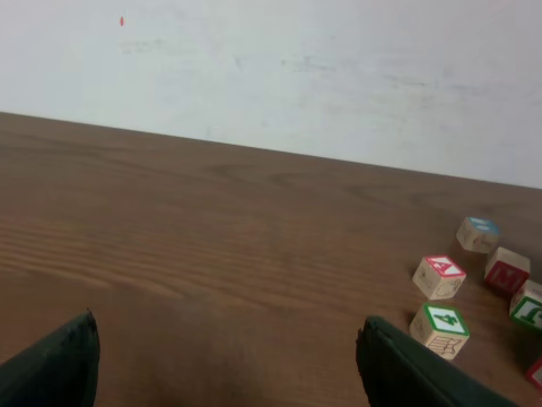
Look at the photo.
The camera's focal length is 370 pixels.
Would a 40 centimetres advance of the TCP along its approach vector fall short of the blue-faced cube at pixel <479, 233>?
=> no
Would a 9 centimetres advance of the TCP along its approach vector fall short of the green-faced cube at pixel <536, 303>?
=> yes
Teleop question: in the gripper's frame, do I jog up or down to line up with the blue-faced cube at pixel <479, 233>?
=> down
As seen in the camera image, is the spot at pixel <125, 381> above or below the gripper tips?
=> below
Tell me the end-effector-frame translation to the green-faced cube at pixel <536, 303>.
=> 27.9 centimetres right / 15.4 centimetres down / 18.6 centimetres forward
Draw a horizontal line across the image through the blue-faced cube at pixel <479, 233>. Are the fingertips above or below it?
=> below
